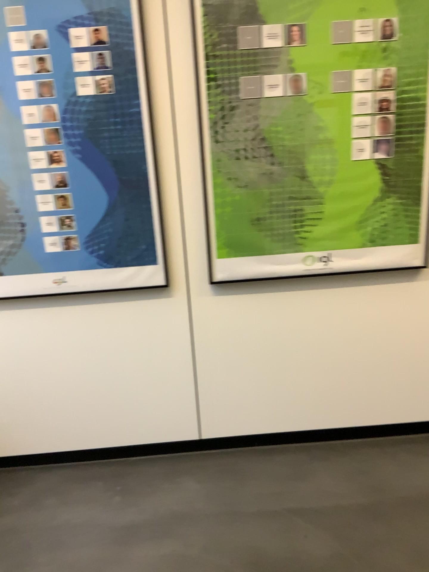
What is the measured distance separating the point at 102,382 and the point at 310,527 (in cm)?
104

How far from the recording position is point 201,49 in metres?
1.74

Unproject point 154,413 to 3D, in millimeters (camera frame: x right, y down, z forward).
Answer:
(-274, 616, 2201)

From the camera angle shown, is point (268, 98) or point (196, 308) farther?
point (196, 308)

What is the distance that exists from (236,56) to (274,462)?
1.71m

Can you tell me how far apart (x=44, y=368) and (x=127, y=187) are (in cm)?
89

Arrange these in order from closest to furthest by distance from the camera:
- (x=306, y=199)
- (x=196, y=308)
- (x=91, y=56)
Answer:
1. (x=91, y=56)
2. (x=306, y=199)
3. (x=196, y=308)

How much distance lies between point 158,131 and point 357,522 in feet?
5.46

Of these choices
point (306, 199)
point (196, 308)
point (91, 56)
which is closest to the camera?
point (91, 56)

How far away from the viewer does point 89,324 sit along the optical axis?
2057mm

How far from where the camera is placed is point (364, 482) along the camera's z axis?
201 cm

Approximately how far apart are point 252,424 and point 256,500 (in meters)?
0.37

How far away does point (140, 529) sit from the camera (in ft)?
5.99

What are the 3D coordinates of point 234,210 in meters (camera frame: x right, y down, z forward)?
(0.08, -0.28, 1.92)

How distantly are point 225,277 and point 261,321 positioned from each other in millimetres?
264

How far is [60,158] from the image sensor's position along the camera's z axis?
1830mm

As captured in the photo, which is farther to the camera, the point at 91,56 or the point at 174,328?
the point at 174,328

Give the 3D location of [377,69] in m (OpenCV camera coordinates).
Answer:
(0.61, -0.78, 1.77)

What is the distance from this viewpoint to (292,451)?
2.23 meters

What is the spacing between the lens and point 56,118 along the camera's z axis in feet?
5.87

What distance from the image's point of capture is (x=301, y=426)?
7.41ft

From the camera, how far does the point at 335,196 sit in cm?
191

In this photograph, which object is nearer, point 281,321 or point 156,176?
point 156,176
